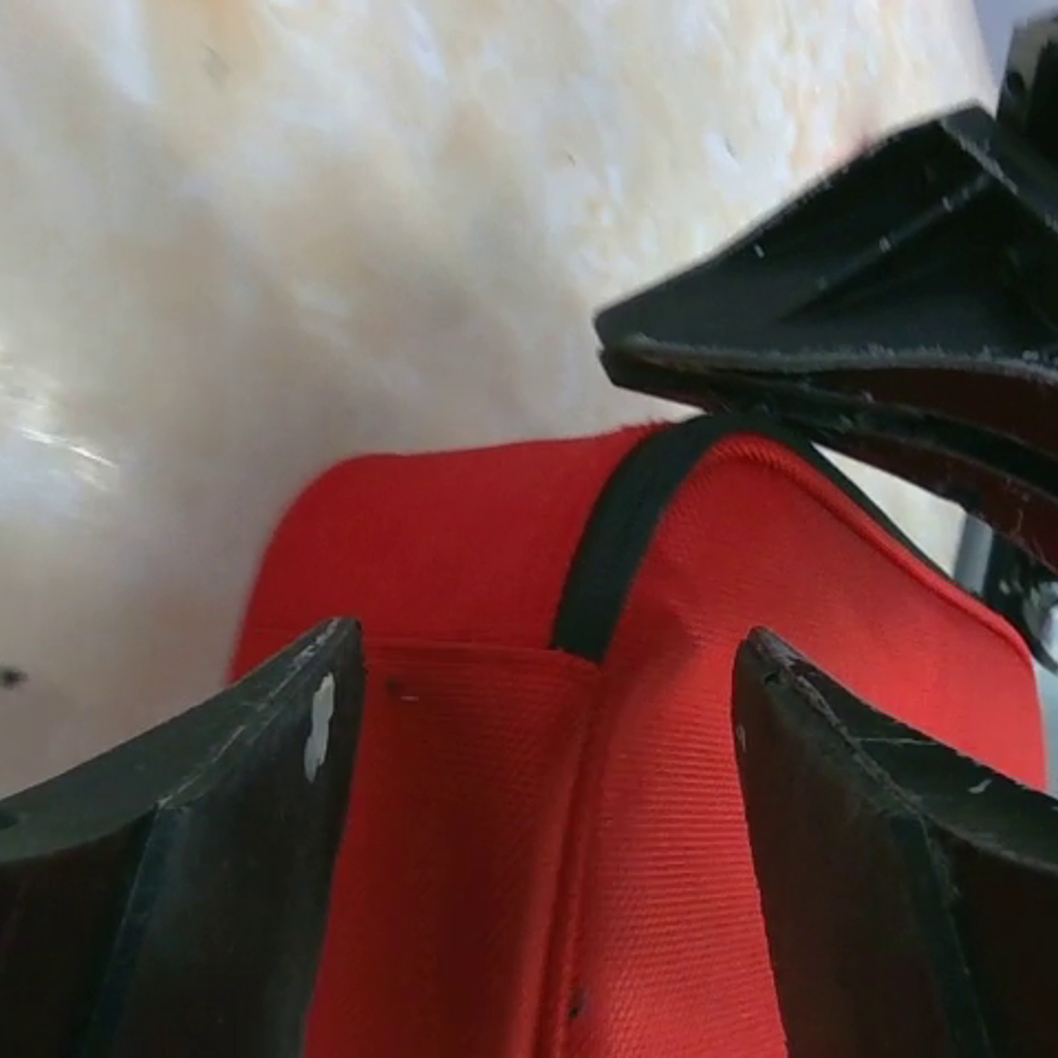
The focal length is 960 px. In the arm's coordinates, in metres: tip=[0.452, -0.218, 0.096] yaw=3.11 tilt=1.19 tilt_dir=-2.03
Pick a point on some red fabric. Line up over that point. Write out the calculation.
Red fabric: pixel (651, 752)
Where the gripper would land: (540, 652)
Error right in the image ≈ 0.007 m
Error up in the image ≈ -0.015 m
Image right, in the arm's axes = (cos(yaw), sin(yaw)) = (cos(3.11), sin(3.11)) = (-1.000, 0.032)
Image up, in the arm's axes = (-sin(yaw), cos(yaw)) = (-0.032, -1.000)
Move = error right × image right + error up × image up = 0.007 × (-1.000, 0.032) + (-0.015) × (-0.032, -1.000) = (-0.007, 0.015) m
Goal = tip + move = (0.452, -0.218) + (-0.007, 0.015) = (0.445, -0.203) m
Length of the move = √((-0.007)² + 0.015²) = 0.017 m
Lined up before moving (within 0.02 m)? 0.017 < 0.02, so yes
